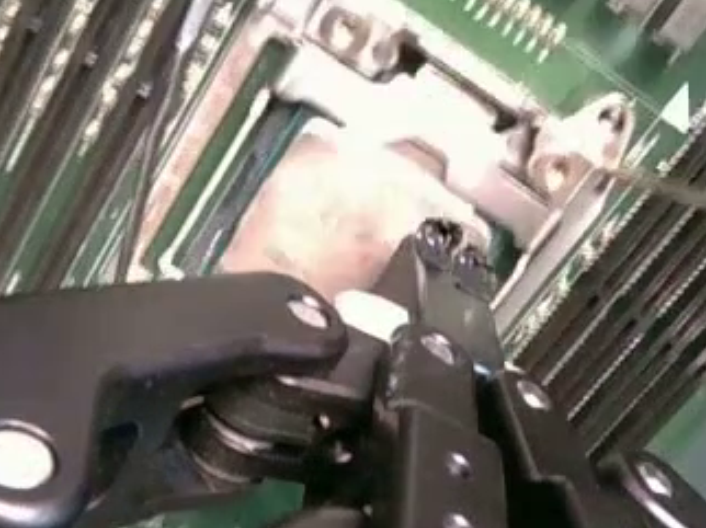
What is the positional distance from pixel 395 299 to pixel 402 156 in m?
0.028

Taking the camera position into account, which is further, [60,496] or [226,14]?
[226,14]

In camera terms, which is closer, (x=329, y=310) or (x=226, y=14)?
(x=329, y=310)

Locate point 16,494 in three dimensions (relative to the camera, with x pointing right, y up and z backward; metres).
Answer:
(-0.026, -0.017, -0.065)

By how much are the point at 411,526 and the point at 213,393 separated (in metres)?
0.038

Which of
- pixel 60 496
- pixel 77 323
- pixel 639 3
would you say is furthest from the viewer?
pixel 639 3

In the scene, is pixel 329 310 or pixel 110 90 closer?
pixel 329 310

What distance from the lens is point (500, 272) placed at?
0.173 m

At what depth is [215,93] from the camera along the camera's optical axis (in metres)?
0.159

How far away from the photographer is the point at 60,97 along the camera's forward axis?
157 mm

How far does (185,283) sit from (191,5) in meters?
0.067

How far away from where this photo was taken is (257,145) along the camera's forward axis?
16.2 centimetres

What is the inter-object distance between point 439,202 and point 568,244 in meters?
0.030

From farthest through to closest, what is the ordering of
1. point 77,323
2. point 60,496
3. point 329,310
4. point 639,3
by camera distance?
point 639,3
point 329,310
point 77,323
point 60,496

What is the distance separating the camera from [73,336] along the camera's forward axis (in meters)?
0.086

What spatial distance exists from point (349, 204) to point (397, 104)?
0.020 m

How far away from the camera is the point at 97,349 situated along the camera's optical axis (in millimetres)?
86

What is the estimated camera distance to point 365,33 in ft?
0.500

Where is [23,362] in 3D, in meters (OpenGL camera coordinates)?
(-0.030, -0.009, -0.078)

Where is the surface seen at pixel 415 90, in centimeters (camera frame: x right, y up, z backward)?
(1.1, 3.0, -15.5)

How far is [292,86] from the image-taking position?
153mm

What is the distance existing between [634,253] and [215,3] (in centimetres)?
9.3

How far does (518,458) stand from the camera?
0.108 metres
